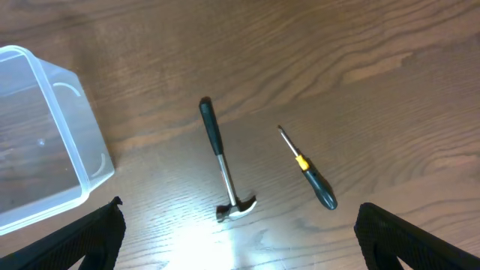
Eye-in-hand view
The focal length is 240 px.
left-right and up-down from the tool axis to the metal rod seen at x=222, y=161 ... Left: 0.03 m, down: 0.12 m.
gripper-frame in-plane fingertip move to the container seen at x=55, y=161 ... Left: 0.27 m, down: 0.12 m.
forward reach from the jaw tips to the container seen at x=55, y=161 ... 0.24 m.
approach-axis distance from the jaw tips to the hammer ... 0.22 m.
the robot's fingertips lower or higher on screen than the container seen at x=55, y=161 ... Lower.
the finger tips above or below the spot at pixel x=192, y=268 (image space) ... Above.
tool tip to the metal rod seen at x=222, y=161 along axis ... 0.25 m.
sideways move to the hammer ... Left: 0.01 m.
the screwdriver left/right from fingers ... Right: 0.13 m.
